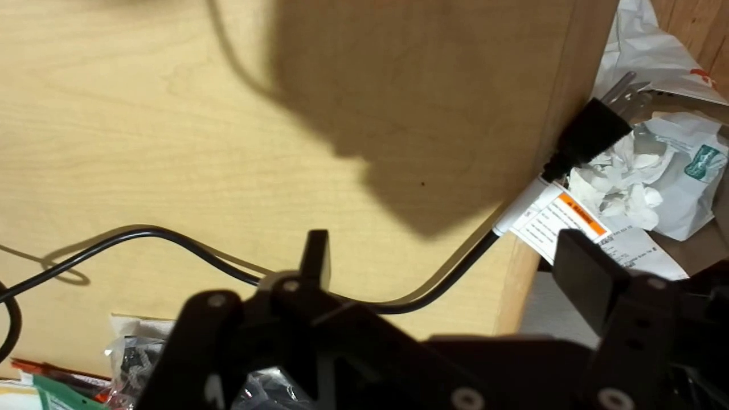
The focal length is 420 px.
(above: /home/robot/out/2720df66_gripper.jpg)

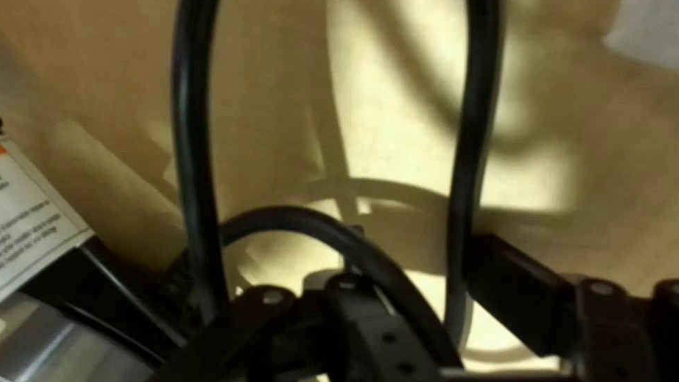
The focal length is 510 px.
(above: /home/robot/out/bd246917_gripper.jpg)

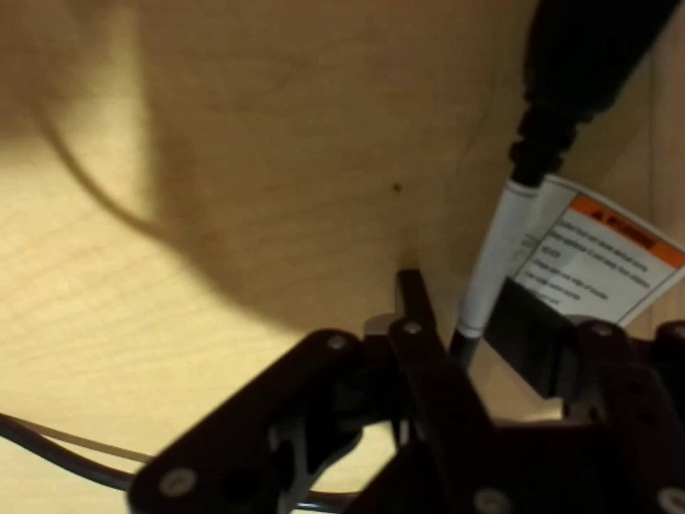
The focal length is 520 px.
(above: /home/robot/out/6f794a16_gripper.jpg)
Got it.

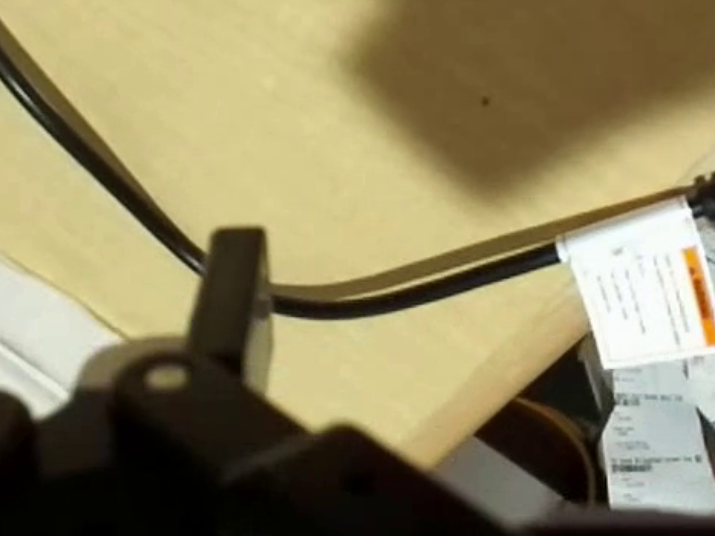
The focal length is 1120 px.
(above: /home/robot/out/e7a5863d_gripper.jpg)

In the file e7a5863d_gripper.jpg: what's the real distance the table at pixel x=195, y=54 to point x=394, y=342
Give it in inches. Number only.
5.5
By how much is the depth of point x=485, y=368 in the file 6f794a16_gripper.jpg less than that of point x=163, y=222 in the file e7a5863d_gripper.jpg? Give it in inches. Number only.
10.0
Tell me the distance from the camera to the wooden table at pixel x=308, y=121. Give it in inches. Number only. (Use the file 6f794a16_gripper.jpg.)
5.9
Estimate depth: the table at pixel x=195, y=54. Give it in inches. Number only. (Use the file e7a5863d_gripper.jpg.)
15.8
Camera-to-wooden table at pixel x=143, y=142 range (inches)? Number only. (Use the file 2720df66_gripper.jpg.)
12.2
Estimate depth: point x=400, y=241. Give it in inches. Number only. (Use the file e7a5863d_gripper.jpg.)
16.7
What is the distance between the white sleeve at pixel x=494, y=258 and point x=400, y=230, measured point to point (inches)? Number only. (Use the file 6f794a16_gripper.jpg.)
1.5
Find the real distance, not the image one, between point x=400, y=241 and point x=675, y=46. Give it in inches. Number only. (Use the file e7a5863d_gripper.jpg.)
5.0
